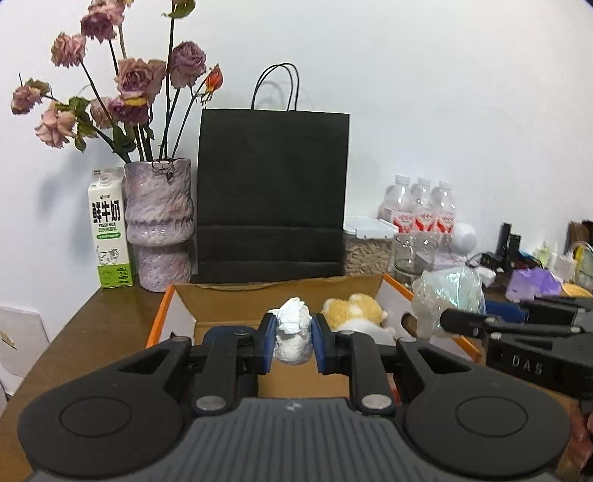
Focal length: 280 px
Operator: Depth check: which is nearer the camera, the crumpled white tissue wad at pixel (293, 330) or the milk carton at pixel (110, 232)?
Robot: crumpled white tissue wad
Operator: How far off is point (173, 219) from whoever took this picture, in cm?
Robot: 45.8
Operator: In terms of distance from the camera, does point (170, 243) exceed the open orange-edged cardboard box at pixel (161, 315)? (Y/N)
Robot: Y.
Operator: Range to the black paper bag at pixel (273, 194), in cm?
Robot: 47.7
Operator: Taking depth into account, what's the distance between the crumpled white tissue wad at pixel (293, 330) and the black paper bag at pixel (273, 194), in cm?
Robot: 36.8
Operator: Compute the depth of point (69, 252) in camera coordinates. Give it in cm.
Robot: 54.5
